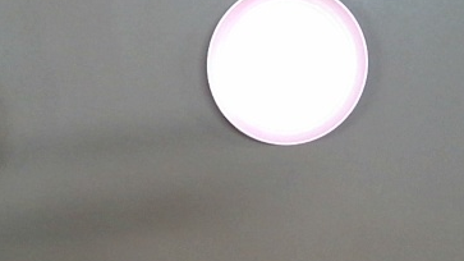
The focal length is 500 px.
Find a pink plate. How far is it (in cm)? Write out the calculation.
Position in the image: (286, 50)
Edges: (207, 63), (367, 63)
Span in pixels = 367 - 207 = 160 px
True span ≈ 19.6 cm
Distance from the camera = focal length · true span / span in pixels = 500 · 19.6 / 160 = 61.2 cm
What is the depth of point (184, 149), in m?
0.66
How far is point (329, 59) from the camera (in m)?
0.62
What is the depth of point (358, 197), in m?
0.66
